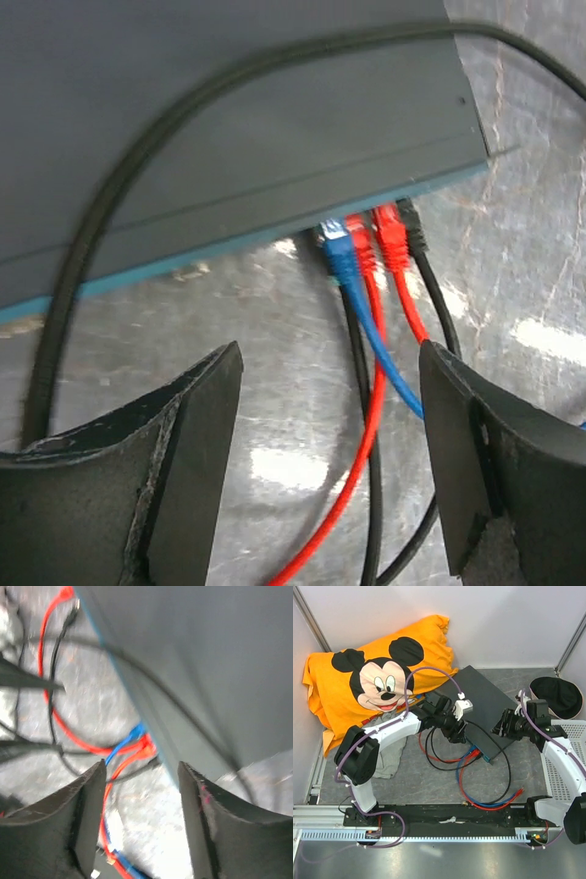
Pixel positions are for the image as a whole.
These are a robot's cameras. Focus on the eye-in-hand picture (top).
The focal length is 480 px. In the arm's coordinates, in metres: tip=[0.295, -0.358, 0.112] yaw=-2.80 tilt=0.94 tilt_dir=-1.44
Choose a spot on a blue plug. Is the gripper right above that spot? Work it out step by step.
Blue plug: pixel (337, 250)
Going straight down, the gripper lands at: (278, 337)
Offset right in the image ≈ 0.022 m
Offset up in the image ≈ 0.042 m
Image right, in the arm's axes = (cos(yaw), sin(yaw)) = (cos(-2.80), sin(-2.80)) = (-0.942, -0.335)
Image up, in the arm's axes = (-sin(yaw), cos(yaw)) = (0.335, -0.942)
Move = offset right × image right + offset up × image up = 0.022 × (-0.942, -0.335) + 0.042 × (0.335, -0.942) = (-0.007, -0.047) m
New position = tip + move = (0.295, -0.358) + (-0.007, -0.047) = (0.288, -0.405) m
Length of the move = √((-0.007)² + (-0.047)²) = 0.048 m
Lined up (within 0.02 m)? 0.048 ≥ 0.02, so no
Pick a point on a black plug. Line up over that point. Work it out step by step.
Black plug: pixel (410, 218)
Going straight down, the gripper lands at: (278, 337)
Offset right in the image ≈ 0.063 m
Offset up in the image ≈ 0.059 m
Image right, in the arm's axes = (cos(yaw), sin(yaw)) = (cos(-2.80), sin(-2.80)) = (-0.942, -0.335)
Image up, in the arm's axes = (-sin(yaw), cos(yaw)) = (0.335, -0.942)
Move = offset right × image right + offset up × image up = 0.063 × (-0.942, -0.335) + 0.059 × (0.335, -0.942) = (-0.040, -0.077) m
New position = tip + move = (0.295, -0.358) + (-0.040, -0.077) = (0.255, -0.435) m
Length of the move = √((-0.040)² + (-0.077)²) = 0.087 m
Lined up already (within 0.02 m)? 0.087 ≥ 0.02, so no
